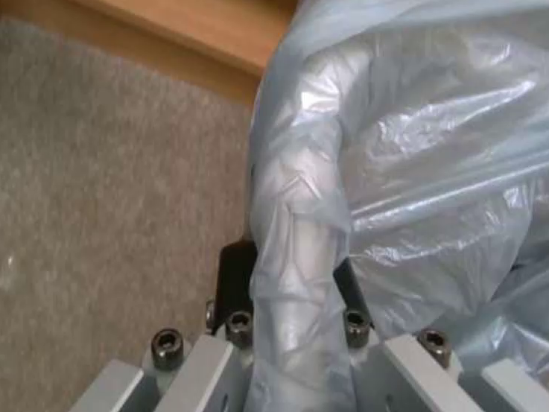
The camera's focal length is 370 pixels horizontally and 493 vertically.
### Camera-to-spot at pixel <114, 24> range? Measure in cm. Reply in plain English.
The camera sees the spot at pixel <114, 24> at a depth of 41.7 centimeters.

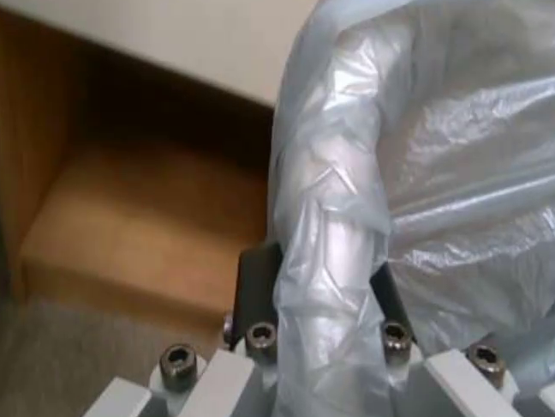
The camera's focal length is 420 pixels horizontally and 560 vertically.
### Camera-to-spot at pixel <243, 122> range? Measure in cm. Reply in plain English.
The camera sees the spot at pixel <243, 122> at a depth of 67.2 centimeters.

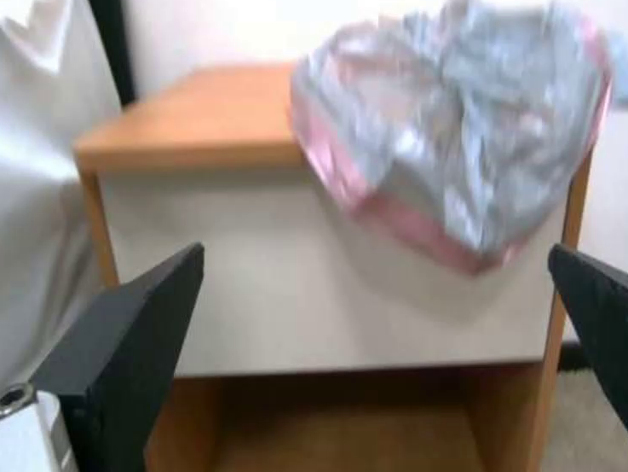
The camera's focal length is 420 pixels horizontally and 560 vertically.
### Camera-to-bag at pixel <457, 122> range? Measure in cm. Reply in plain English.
The camera sees the bag at pixel <457, 122> at a depth of 25.7 centimeters.

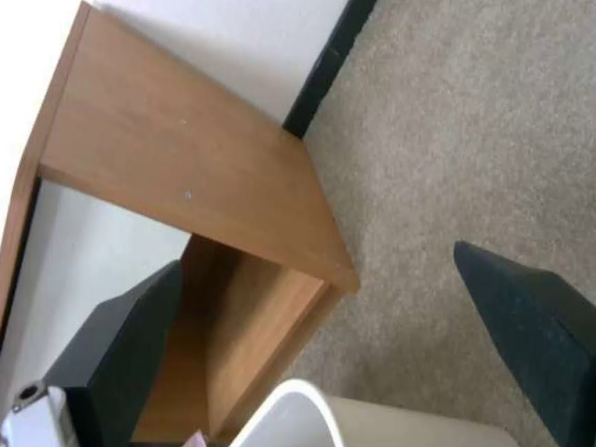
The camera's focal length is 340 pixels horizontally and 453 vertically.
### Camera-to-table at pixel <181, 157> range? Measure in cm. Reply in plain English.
The camera sees the table at pixel <181, 157> at a depth of 43.9 centimeters.

